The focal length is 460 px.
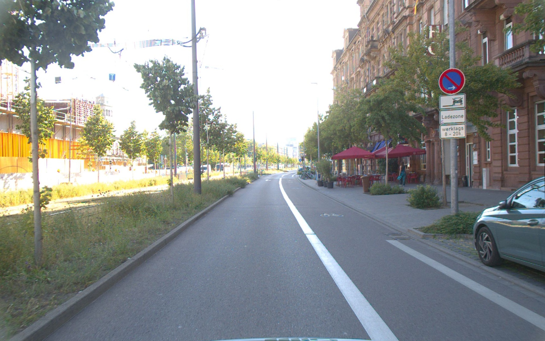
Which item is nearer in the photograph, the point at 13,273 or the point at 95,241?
the point at 13,273

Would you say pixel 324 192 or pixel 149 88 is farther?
pixel 324 192

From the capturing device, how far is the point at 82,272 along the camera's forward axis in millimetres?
6171

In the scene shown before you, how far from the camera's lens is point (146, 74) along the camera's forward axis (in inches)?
625

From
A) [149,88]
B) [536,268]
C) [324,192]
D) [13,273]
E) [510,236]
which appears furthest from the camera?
[324,192]

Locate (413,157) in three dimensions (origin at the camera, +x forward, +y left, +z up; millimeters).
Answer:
(35145, -10463, 731)

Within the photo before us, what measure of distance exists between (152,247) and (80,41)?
370 cm

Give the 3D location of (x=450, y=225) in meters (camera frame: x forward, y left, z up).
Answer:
(10.57, -3.99, -1.27)

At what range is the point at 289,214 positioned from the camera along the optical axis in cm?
1628

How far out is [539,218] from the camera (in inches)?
241

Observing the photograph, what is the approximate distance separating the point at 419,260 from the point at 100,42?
6.23 m

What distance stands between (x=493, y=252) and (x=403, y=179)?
930 inches

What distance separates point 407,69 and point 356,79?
4014cm

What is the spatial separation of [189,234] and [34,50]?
222 inches

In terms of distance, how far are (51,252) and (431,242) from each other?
747 cm

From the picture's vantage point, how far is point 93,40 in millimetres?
6738

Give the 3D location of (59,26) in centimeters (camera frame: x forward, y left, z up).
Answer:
(635, 301, 186)

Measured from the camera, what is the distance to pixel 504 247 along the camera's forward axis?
23.1 feet

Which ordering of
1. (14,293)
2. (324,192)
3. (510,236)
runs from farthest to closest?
1. (324,192)
2. (510,236)
3. (14,293)

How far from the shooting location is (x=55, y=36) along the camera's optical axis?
6.47 metres

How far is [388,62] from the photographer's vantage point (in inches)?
697

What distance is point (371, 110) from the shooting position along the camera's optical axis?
25.7 meters

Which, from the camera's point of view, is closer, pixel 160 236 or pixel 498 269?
pixel 498 269
